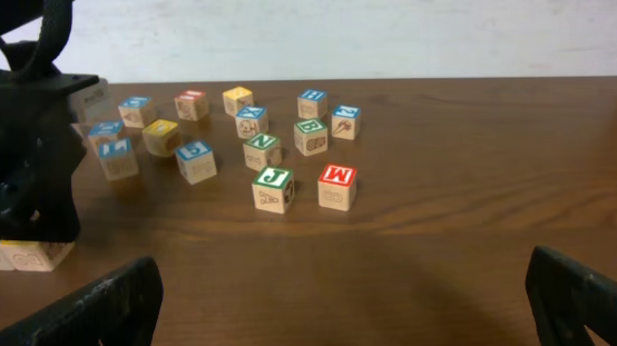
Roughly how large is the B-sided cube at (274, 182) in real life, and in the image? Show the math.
True size ≈ 3.9 cm
Edge pixels: (269, 210), (277, 168)
Size in the image = sqrt((277 - 269)^2 + (210 - 168)^2) = 43 px
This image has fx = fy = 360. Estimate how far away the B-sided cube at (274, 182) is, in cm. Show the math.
Depth = focal length * true size / size in the image = 360 * 3.9 / 43 = 32.7 cm
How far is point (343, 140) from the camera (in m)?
0.449
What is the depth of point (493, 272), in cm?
28.3
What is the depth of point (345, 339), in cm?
23.9
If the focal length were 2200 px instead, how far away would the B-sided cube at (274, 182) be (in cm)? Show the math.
Depth = focal length * true size / size in the image = 2200 * 3.9 / 43 = 199.5 cm
